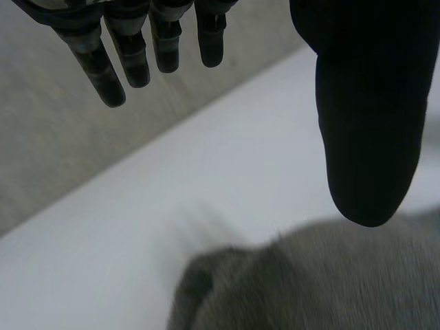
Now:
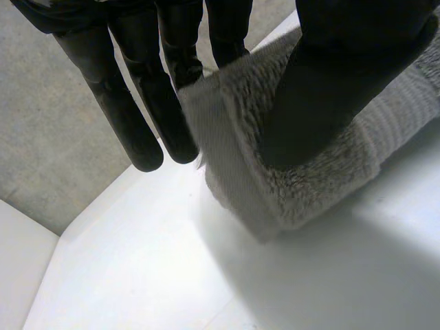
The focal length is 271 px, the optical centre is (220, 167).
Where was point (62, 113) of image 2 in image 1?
[14, 131]
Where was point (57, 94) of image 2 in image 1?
[12, 112]
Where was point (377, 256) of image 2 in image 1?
out of view
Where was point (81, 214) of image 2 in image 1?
[13, 232]
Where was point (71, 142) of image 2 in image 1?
[17, 160]
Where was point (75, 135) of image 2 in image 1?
[23, 154]
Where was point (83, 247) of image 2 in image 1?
[17, 276]
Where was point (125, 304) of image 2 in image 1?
out of view
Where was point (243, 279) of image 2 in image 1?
out of view
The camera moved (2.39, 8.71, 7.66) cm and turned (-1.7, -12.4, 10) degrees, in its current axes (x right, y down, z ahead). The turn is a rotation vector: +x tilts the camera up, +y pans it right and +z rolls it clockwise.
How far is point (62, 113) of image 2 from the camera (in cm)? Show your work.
Same point in image 1: (14, 131)
Lens distortion: small
With the camera's turn undone = (14, 131) rotated by (1.7, 12.4, -10) degrees = (91, 155)
Shift in y = 155 - 113 = 42 px
Pixels from centre = 155 - 167 = -12 px
Depth = (focal length × move down - pixels from centre × move ahead) / shift = (271 × 8.71 - (-12) × 7.66) / 42 = (2360.41 - (-91.92)) / 42 = 2452.33 / 42 = 58.4 cm
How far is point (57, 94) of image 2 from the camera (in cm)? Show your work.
Same point in image 1: (12, 112)
Lens distortion: small
With the camera's turn undone = (12, 112) rotated by (1.7, 12.4, -10) degrees = (86, 139)
Shift in y = 139 - 94 = 45 px
Pixels from centre = 139 - 167 = -28 px
Depth = (focal length × move down - pixels from centre × move ahead) / shift = (271 × 8.71 - (-28) × 7.66) / 45 = (2360.41 - (-214.48)) / 45 = 2574.89 / 45 = 57.2 cm
